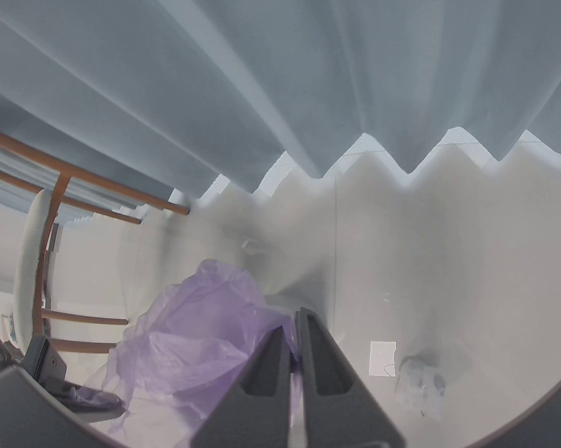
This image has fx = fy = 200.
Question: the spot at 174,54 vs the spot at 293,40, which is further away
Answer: spot at 174,54

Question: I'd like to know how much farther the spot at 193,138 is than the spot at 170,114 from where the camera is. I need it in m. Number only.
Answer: 0.051

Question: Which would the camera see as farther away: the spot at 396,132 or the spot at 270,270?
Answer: spot at 270,270

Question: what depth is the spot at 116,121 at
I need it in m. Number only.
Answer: 0.327

